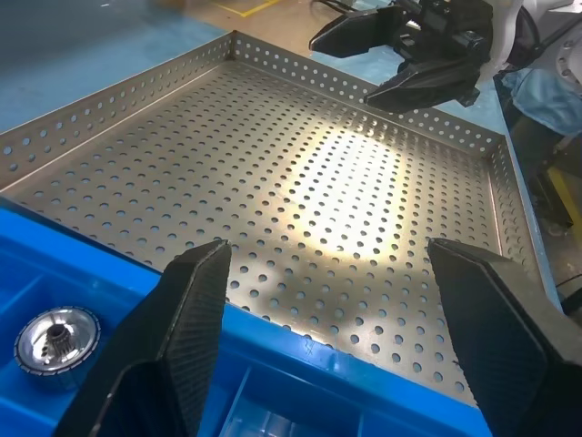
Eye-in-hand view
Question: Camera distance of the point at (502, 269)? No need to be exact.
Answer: 75 millimetres.

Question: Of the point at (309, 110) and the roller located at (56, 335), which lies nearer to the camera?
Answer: The roller located at (56, 335).

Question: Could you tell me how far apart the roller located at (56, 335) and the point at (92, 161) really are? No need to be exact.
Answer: 170 millimetres.

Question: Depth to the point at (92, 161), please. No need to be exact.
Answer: 292 millimetres.

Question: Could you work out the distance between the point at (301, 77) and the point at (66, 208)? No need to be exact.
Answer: 357 millimetres.

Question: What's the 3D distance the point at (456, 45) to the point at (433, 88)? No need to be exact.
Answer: 37 millimetres.

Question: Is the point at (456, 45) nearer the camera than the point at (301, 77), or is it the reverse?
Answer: The point at (456, 45).

